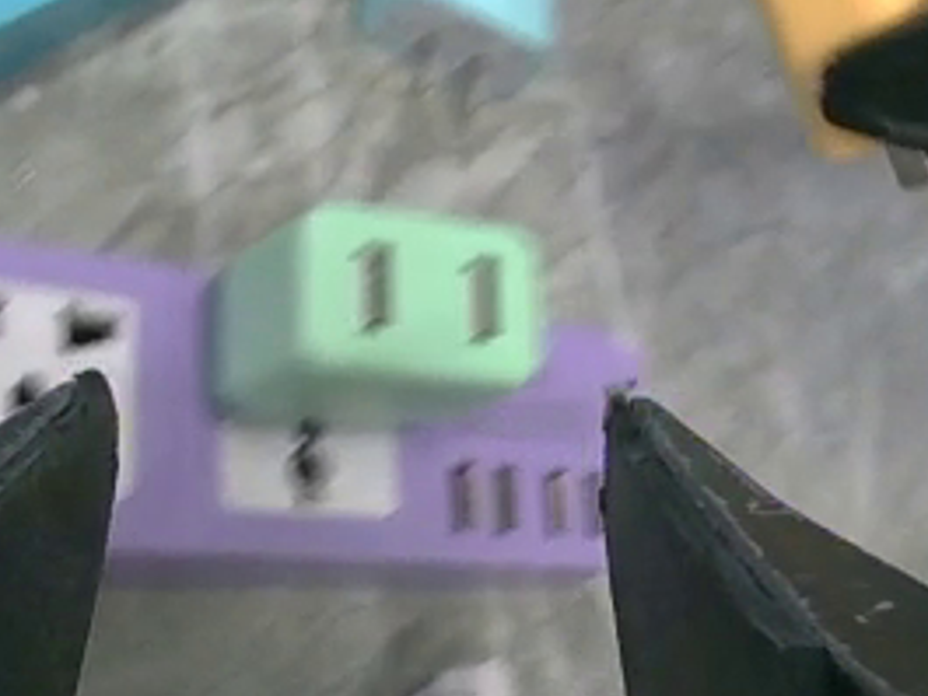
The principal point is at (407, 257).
Output the position of the green cube plug relative to the camera: x, y, z in mm, axes x right, y up, z backward.
=> (-6, -9, -197)
